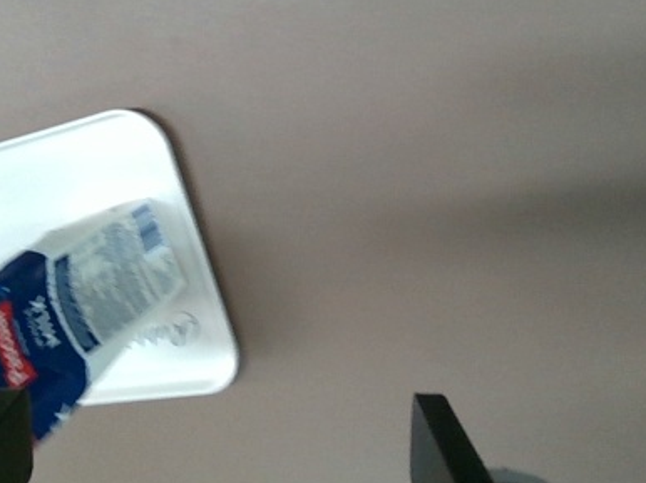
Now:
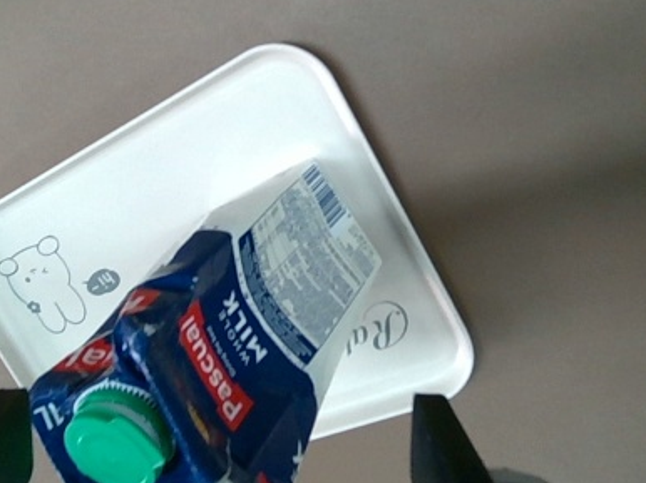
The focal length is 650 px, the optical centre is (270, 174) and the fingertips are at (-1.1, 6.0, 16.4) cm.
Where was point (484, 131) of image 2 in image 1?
[271, 207]
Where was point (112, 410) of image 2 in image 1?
out of view
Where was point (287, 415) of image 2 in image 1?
[59, 386]
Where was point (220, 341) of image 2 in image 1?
[21, 330]
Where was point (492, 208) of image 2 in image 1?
[269, 262]
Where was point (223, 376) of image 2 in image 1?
[18, 354]
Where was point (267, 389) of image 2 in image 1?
[50, 367]
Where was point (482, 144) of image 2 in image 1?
[268, 216]
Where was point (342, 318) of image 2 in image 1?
[130, 323]
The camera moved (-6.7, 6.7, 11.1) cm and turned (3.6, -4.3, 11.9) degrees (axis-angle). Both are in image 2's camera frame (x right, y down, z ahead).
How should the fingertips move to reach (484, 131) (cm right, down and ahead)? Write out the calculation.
Match in image 1: (271, 207)
Lens distortion: small
With the camera's turn undone = (271, 207) rotated by (-3.6, 4.3, -11.9) degrees = (331, 242)
Disparity in x = 331 - 484 = -153 px
Pixels from centre = 331 - 270 = 61 px
Depth = (focal length * move right - pixels from centre * move ahead) / disparity = (650 * (-6.7) - 61 * 11.1) / (-153) = (-4355 - 677.1) / (-153) = -5032.1 / (-153) = 32.9 cm
Right of the camera = (x - centre x) * depth / focal length = (484 - 270) * 32.9 / 650 = 10.8 cm
Down from the camera = (y - centre y) * depth / focal length = (131 - 174) * 32.9 / 650 = -2.2 cm
From the fingertips = (right, down, depth) - fingertips = (10.8, -2.2, 32.9) - (-1.1, 6.0, 16.4) = (11.9, -8.2, 16.5) cm
Would closing now pinch that exact spot? no
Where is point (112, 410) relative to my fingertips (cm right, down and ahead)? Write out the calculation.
Match in image 1: out of view, so can't triangulate
Depth: about 18.1 cm
Right of the camera = (x - centre x) * depth / focal length = (112 - 270) * 18.1 / 650 = -4.4 cm
Down from the camera = (y - centre y) * depth / focal length = (410 - 174) * 18.1 / 650 = 6.6 cm
From the fingertips = (right, down, depth) - fingertips = (-4.4, 6.6, 18.1) - (-1.1, 6.0, 16.4) = (-3.3, 0.6, 1.7) cm
Would closing now pinch that exact spot? no
